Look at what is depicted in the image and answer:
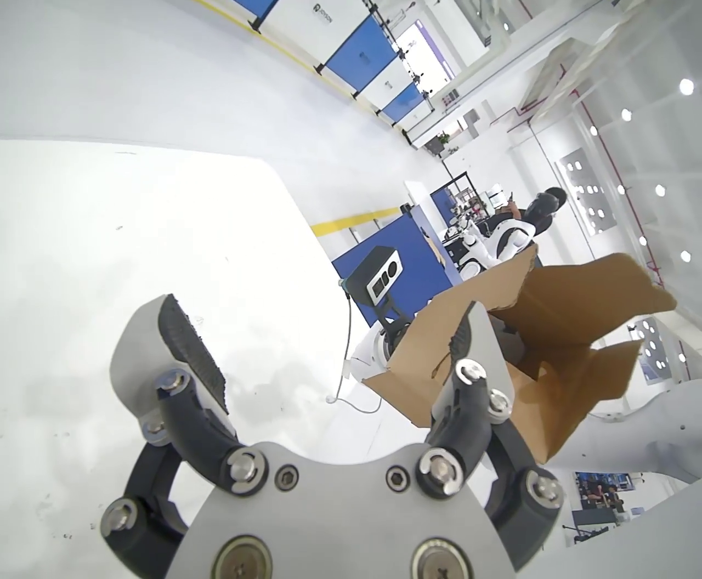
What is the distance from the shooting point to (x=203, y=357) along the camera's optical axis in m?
0.093

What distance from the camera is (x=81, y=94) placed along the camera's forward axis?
103.8cm

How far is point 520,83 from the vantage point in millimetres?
5702

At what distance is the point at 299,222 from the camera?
0.683 metres

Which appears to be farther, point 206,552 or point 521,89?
point 521,89

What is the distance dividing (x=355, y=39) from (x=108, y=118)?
3843mm

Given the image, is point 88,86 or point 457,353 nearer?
point 457,353

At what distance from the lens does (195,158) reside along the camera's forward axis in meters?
0.501

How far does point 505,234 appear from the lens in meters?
2.132

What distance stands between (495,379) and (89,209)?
47.5cm

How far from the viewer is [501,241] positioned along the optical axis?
214.8 cm

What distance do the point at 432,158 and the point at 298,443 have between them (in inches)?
307.56

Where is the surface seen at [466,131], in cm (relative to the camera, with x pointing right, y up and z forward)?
(318.0, 421.3, 647.6)

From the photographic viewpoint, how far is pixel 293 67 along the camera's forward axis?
3098mm

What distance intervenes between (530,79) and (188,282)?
854.4 cm

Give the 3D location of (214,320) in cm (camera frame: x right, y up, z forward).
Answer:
(-19.8, -3.7, 40.5)

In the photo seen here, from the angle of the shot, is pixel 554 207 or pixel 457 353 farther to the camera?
pixel 554 207

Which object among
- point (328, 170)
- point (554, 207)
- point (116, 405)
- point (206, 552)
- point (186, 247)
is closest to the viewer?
point (206, 552)

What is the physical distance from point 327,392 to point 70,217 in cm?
47.7

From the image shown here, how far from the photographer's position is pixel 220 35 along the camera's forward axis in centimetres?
211.9

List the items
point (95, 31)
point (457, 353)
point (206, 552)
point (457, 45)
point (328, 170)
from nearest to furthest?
point (206, 552) < point (457, 353) < point (95, 31) < point (328, 170) < point (457, 45)

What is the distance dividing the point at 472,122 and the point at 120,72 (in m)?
7.509

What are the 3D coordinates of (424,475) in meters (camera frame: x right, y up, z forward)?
(0.018, -0.040, 0.057)
